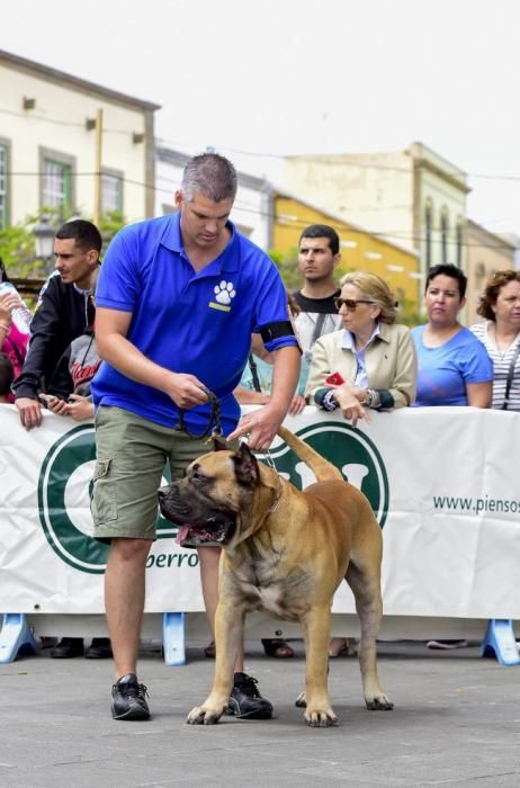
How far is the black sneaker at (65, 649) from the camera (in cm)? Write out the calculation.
Edge pixels: (50, 650), (84, 650)
True size across the line of sight ≈ 18.8 cm
Size in the image = 84 - 50 = 34 px
Focal length ≈ 2320 px
Depth = focal length × true size / size in the image = 2320 × 18.8 / 34 = 1282.8 cm
